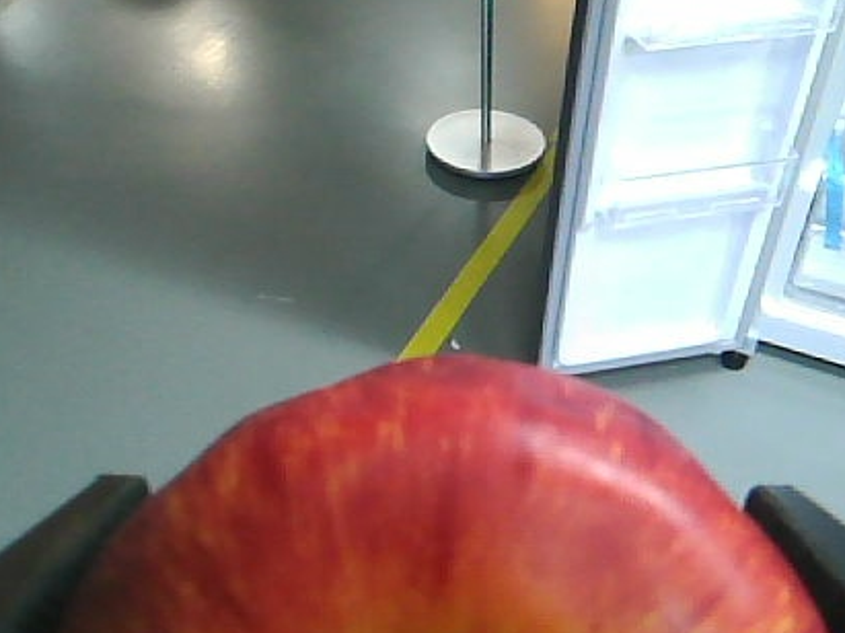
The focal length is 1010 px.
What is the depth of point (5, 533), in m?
1.464
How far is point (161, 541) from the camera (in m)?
0.089
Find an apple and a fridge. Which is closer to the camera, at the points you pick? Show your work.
Apple: pixel (447, 590), depth ~ 8.2 cm
Fridge: pixel (839, 85), depth ~ 149.1 cm
Depths: 8.2 < 149.1
Answer: apple
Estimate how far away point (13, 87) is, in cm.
250.4
